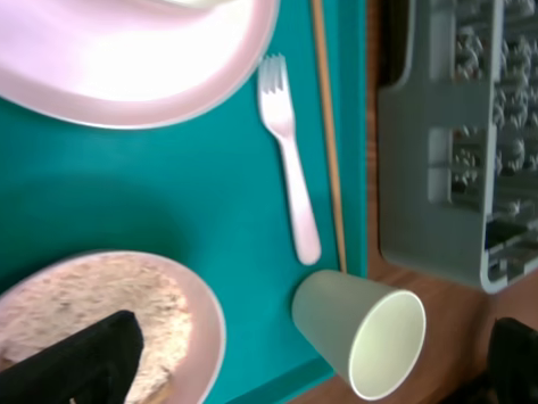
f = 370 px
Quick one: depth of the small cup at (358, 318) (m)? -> About 0.238 m.
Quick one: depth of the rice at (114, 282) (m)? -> About 0.211 m.
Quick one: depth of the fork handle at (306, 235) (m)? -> About 0.292 m.
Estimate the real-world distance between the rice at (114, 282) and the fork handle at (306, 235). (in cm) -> Roughly 13.7 cm.
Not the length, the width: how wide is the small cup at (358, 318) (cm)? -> The small cup at (358, 318): about 7.0 cm.
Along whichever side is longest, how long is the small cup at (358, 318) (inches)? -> Best guess, 4.0 in.
